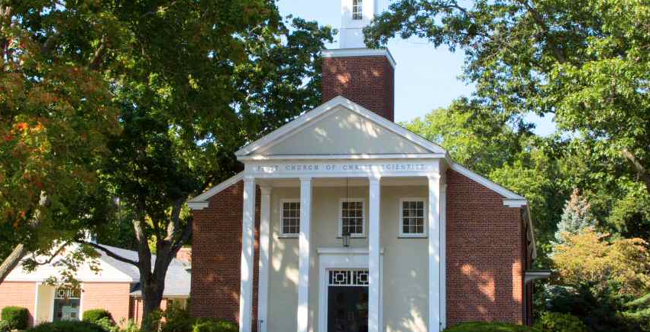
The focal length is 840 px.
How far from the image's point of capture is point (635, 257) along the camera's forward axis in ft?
168

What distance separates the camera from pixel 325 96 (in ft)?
99.0

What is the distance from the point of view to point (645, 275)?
5196 cm

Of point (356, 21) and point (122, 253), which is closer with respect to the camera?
point (356, 21)

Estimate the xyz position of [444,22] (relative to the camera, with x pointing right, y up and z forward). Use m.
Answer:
(3.92, 4.69, 27.60)

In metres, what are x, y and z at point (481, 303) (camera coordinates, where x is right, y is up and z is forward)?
(4.95, -4.34, 26.91)

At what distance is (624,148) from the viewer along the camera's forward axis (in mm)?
23234

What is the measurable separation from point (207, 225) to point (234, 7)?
11.2 metres

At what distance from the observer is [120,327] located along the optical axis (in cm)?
4537

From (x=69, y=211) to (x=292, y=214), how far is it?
296 inches

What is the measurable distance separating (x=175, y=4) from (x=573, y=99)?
10542 mm

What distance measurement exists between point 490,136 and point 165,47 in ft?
44.1

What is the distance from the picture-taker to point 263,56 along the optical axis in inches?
1232

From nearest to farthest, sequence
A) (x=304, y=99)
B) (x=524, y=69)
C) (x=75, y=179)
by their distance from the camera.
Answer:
(x=75, y=179)
(x=524, y=69)
(x=304, y=99)

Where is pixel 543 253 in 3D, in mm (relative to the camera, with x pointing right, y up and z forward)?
(13686, -5478, 53416)

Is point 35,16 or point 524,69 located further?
point 524,69

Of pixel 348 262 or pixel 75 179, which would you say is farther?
pixel 348 262

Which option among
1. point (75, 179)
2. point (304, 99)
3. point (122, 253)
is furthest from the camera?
point (122, 253)

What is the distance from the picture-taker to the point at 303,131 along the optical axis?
28.1m

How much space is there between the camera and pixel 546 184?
56526mm

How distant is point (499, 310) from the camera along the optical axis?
2669 cm

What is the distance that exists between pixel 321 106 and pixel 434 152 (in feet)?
13.3

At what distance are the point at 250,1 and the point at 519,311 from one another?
1320 cm
